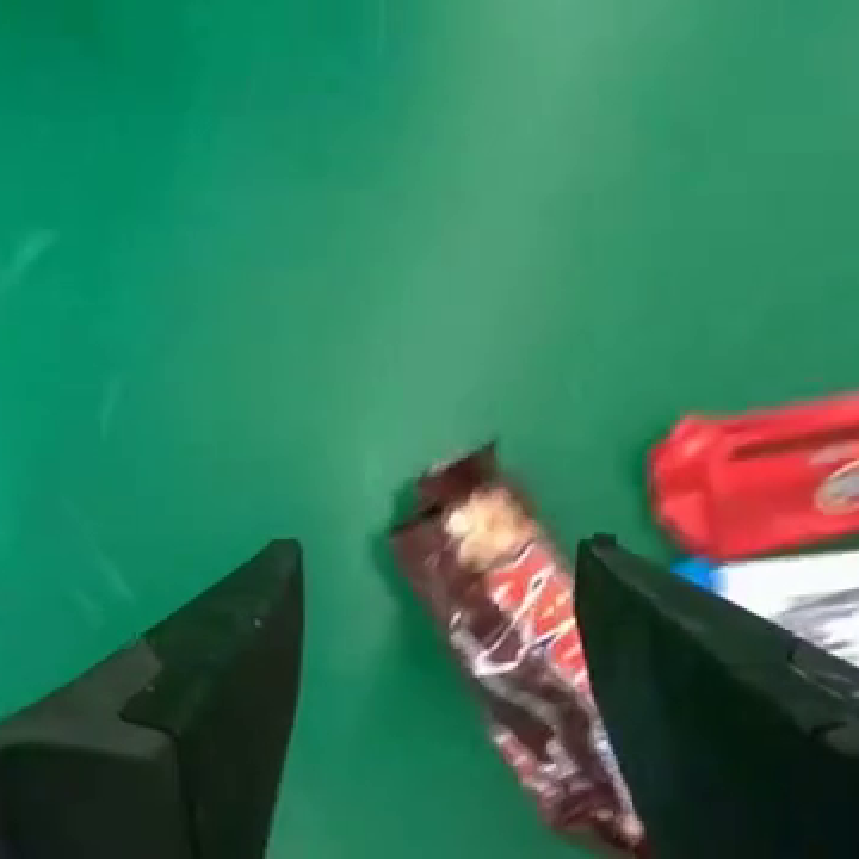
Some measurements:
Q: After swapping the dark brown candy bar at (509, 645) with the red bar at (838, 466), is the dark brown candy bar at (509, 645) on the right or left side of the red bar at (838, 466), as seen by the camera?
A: Right
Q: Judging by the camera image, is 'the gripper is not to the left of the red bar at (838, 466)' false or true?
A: False
